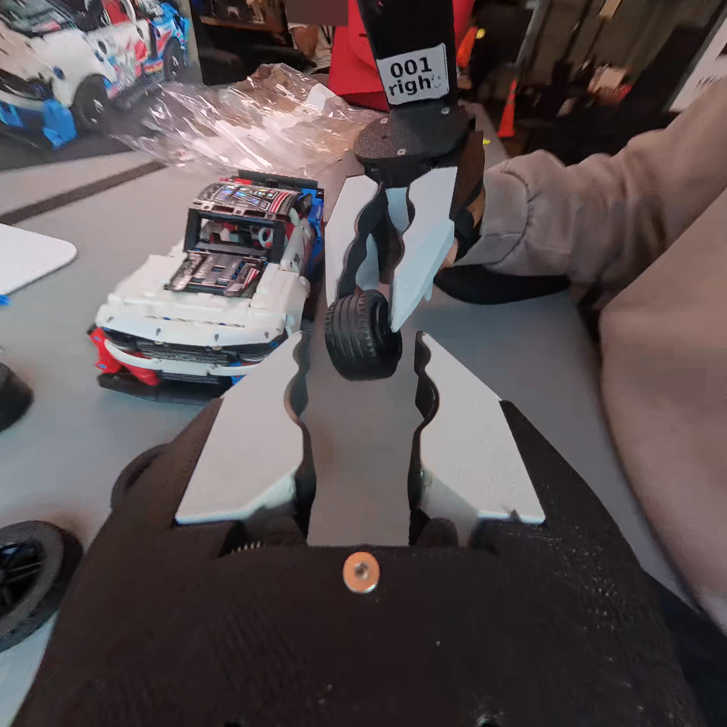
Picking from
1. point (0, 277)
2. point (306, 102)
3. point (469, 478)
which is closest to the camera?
point (469, 478)

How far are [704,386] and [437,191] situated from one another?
0.624ft

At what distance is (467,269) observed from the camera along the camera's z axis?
32.8 cm

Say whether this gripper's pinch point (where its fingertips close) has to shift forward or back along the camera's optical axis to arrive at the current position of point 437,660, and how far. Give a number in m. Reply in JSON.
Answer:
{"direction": "back", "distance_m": 0.111}

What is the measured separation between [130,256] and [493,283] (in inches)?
14.23

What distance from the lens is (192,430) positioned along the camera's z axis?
8.1 cm

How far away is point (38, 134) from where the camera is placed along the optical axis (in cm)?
39.1

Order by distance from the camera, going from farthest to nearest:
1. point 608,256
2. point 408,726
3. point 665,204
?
point 608,256, point 665,204, point 408,726

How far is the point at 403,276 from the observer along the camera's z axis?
0.490 feet

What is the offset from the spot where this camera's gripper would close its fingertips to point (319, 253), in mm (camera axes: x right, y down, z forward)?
(-44, -95, 148)

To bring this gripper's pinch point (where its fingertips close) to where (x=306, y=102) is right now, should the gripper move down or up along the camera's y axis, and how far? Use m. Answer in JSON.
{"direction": "up", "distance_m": 0.434}

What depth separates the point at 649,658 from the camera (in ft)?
0.15

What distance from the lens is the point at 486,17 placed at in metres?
3.90

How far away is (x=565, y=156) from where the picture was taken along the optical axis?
3593 millimetres

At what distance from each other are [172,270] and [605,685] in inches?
10.01

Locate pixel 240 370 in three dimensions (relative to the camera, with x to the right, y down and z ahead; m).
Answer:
(-0.073, 0.004, 0.182)

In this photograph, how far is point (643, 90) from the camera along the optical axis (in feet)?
3.44

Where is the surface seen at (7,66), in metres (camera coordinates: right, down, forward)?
(-0.405, -0.337, 0.346)

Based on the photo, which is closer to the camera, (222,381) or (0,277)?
(222,381)

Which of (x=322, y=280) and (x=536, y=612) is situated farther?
(x=322, y=280)

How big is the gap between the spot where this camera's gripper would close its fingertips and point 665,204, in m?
0.32

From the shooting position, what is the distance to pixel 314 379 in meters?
0.22

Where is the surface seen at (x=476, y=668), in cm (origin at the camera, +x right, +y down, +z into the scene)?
(1.5, 4.1, 4.1)

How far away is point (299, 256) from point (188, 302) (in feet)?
0.33

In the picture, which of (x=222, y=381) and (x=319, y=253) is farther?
(x=319, y=253)

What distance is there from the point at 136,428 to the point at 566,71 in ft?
19.75

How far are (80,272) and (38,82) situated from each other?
0.32 m
